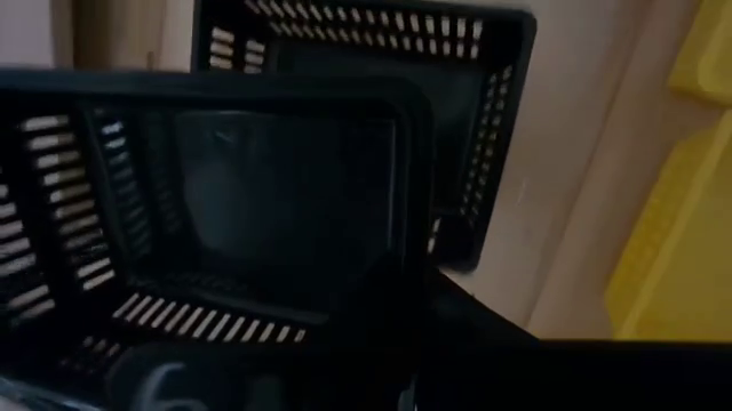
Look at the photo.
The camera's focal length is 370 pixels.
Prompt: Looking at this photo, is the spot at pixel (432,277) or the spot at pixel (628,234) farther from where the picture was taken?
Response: The spot at pixel (628,234).

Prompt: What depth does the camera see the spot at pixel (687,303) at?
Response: 200 mm.

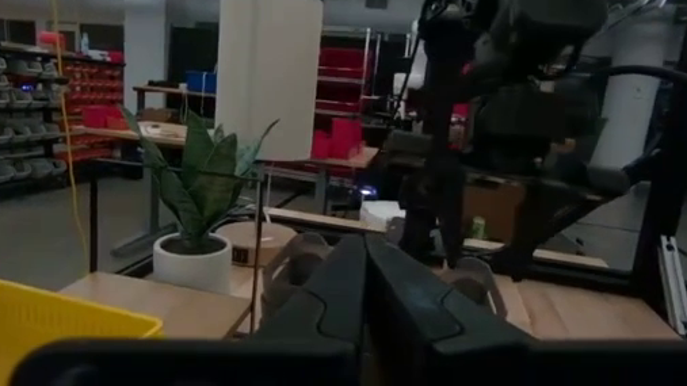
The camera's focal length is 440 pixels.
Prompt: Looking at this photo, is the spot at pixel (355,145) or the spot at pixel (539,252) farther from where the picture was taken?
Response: The spot at pixel (355,145).

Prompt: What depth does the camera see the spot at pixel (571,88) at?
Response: 304 mm.

